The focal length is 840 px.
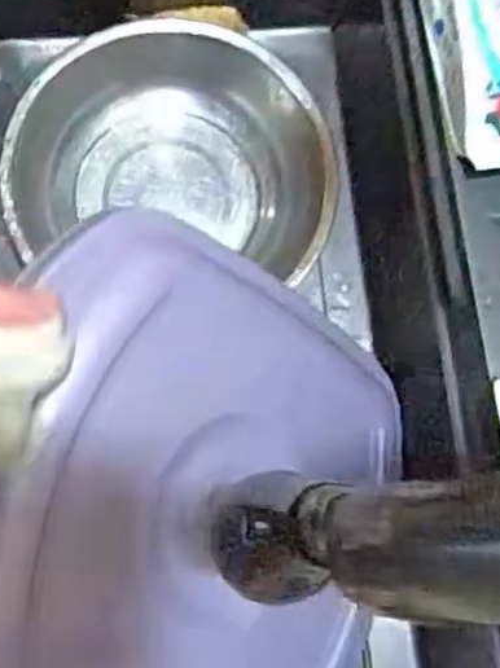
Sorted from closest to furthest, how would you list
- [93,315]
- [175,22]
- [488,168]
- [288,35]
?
[93,315]
[488,168]
[175,22]
[288,35]

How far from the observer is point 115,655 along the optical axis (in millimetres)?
532

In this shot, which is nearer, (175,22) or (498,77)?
(498,77)

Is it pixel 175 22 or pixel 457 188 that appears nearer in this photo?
pixel 457 188

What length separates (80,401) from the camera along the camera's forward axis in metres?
0.503

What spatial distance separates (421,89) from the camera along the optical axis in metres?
0.615

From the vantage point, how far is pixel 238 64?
2.399 ft

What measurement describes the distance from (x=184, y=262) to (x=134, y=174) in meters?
0.275

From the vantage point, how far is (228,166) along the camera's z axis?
2.572 ft

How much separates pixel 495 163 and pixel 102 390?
0.979 feet

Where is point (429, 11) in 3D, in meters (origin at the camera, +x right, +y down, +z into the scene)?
(0.129, -0.231, 0.589)

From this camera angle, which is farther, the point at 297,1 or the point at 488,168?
the point at 297,1

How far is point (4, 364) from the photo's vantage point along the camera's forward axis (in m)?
0.415

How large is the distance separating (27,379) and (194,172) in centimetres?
41.8

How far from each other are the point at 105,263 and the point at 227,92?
302 millimetres

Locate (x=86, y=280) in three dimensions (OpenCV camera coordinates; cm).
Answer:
(-10.0, -3.3, 50.7)

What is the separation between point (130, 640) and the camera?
0.537 meters

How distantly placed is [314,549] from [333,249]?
53.1 cm

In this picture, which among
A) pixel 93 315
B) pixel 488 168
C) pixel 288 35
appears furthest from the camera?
pixel 288 35

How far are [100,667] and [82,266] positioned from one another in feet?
0.785

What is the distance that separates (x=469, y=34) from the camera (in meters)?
0.554

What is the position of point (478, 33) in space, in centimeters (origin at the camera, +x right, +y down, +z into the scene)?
(15.2, -20.0, 55.1)

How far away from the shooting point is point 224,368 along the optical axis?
1.861ft
